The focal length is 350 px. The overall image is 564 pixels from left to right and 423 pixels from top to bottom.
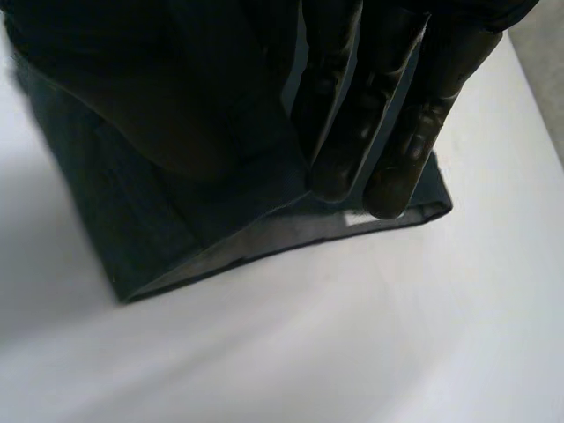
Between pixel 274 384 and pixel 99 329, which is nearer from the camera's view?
pixel 99 329

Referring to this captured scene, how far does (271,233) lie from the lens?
22.4cm

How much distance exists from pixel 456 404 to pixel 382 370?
95 millimetres

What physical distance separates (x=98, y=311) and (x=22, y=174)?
0.07 metres

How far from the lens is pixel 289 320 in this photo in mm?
221

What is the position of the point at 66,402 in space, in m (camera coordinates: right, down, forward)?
(-0.093, 0.085, 0.151)

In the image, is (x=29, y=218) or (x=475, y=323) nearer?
(x=29, y=218)

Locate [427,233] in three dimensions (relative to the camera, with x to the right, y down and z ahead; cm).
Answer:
(14.0, 2.3, 32.6)

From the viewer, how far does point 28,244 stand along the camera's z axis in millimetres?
157

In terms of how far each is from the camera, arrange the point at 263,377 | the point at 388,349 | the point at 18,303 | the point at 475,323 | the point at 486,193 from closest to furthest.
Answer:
the point at 18,303, the point at 263,377, the point at 388,349, the point at 475,323, the point at 486,193

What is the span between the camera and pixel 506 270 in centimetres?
39.3

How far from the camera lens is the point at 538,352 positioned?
1.282ft

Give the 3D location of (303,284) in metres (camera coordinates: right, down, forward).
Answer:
(0.017, 0.051, 0.234)

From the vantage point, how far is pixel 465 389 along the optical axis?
0.30 metres

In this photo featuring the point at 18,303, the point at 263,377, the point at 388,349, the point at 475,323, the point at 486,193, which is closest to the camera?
the point at 18,303

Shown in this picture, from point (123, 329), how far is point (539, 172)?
614 millimetres

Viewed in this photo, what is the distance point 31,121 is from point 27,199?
4.0cm

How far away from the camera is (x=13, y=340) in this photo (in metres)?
0.15

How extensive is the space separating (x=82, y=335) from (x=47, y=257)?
4.0 centimetres

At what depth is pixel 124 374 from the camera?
165 millimetres

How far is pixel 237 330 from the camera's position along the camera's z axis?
200 millimetres

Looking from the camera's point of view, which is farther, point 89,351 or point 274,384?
point 274,384

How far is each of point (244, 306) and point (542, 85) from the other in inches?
26.55
